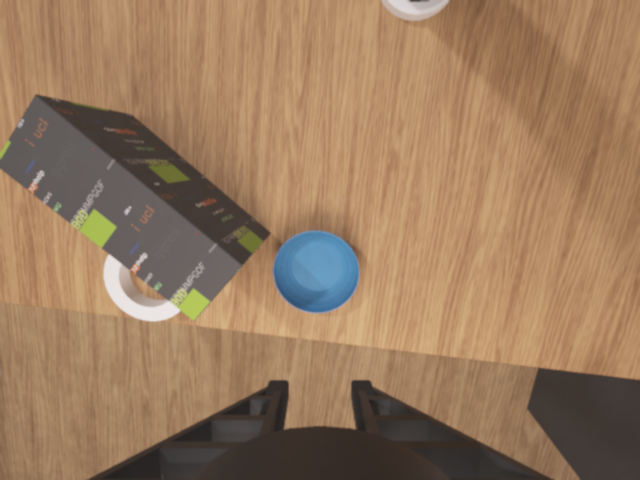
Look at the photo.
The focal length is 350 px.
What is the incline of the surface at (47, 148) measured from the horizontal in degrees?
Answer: 0 degrees
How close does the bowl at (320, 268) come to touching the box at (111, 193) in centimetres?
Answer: 2.1 centimeters
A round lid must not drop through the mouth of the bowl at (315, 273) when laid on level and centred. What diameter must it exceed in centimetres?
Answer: 10.4 centimeters
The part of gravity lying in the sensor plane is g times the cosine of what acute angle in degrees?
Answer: 76 degrees
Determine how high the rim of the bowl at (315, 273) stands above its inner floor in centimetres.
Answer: 2.6 centimeters
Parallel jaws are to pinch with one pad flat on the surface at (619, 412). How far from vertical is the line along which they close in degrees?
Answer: 90 degrees
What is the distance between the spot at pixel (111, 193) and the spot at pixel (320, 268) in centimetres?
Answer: 24.8 centimeters
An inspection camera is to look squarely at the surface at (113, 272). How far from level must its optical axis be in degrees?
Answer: 88 degrees
